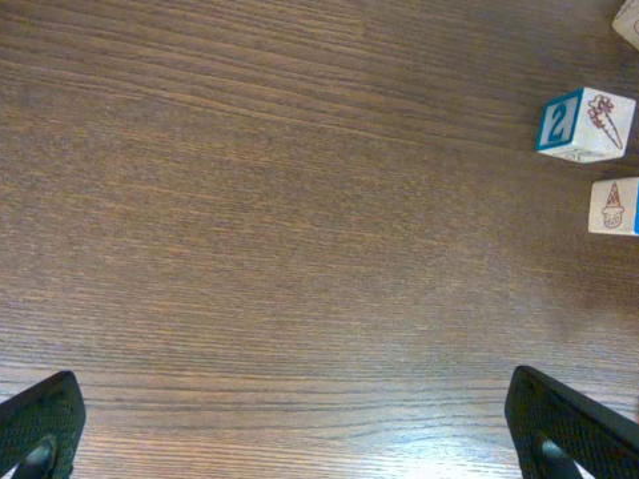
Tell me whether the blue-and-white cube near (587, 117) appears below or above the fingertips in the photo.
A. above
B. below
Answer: A. above
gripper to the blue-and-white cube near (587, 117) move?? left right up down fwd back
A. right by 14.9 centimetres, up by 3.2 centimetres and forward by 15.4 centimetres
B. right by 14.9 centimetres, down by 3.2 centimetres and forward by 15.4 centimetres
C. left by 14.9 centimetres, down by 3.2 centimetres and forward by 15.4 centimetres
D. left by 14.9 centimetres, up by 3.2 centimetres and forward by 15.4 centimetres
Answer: A. right by 14.9 centimetres, up by 3.2 centimetres and forward by 15.4 centimetres
